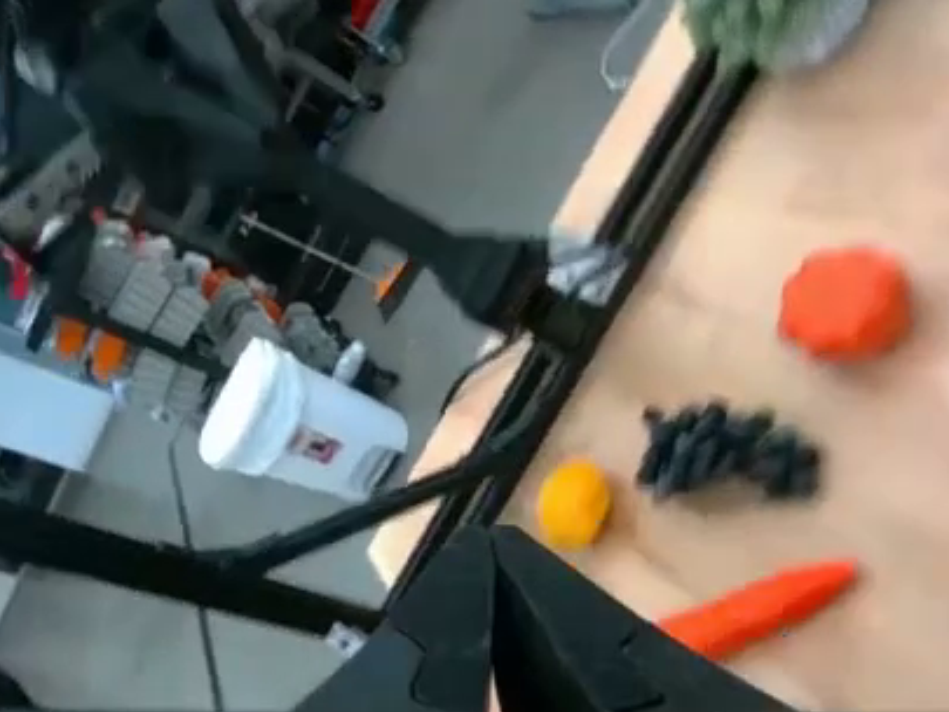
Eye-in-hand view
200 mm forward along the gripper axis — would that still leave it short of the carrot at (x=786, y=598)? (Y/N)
Y.
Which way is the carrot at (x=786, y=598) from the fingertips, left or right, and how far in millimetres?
Right: 222 mm.
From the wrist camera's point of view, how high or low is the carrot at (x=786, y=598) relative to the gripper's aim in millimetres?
Down: 209 mm.
